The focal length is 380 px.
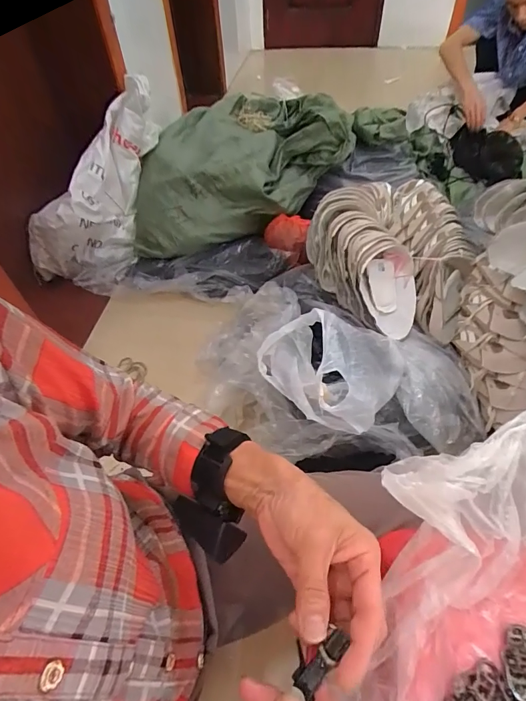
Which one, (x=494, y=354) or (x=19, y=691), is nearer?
(x=19, y=691)

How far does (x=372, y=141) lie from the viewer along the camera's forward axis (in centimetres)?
142.9

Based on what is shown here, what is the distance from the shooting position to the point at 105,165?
1203 mm

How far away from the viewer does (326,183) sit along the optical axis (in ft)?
4.805

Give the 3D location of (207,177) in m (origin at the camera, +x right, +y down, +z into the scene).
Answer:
(-0.187, -0.587, 1.301)

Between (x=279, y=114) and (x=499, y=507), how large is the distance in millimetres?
1472

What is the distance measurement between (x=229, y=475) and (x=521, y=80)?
2.454 meters

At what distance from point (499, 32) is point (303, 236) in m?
1.418

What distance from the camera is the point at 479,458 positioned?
0.896 feet

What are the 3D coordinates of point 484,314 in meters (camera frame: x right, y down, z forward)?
(0.483, -0.079, 0.836)

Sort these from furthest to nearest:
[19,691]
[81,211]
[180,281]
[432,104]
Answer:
[432,104], [180,281], [81,211], [19,691]

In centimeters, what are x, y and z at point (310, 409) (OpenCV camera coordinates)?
(9.5, 11.8, 76.5)

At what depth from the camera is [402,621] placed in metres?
0.283

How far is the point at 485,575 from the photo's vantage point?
0.284 meters

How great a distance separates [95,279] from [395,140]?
47.76 inches

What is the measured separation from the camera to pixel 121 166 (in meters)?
1.260

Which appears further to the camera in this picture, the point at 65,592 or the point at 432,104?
the point at 432,104

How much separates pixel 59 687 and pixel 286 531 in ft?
0.490

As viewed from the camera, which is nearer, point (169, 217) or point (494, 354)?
point (494, 354)

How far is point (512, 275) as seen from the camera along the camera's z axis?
792 millimetres

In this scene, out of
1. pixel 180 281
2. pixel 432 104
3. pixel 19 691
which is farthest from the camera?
pixel 432 104

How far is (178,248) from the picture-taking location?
1362 mm

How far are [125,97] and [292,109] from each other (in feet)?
1.858
